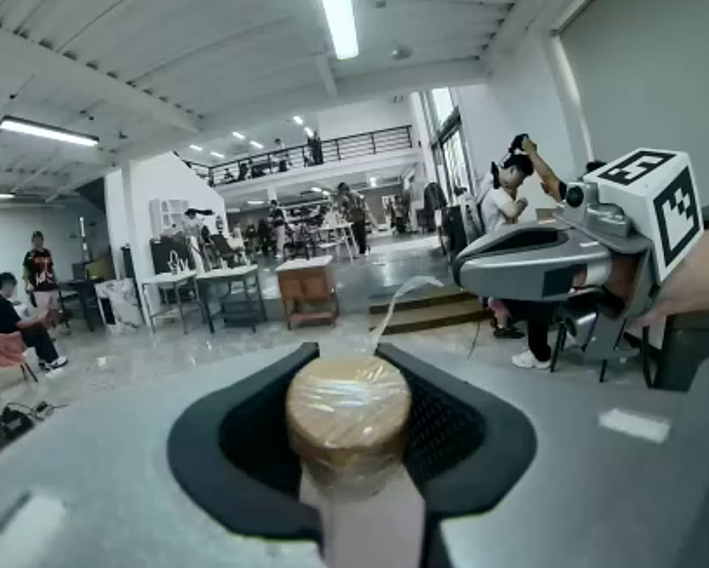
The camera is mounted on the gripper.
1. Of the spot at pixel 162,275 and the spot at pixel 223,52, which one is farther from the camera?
spot at pixel 162,275
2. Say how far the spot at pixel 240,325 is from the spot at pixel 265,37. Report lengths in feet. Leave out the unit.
11.0
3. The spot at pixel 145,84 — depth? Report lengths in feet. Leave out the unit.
5.3
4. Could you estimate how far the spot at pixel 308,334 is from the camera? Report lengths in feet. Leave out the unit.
9.8
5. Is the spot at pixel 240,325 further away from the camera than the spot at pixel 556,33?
Yes.
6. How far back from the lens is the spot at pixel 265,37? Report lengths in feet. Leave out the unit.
4.9
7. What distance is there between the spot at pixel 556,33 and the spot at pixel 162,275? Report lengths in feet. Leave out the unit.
18.2
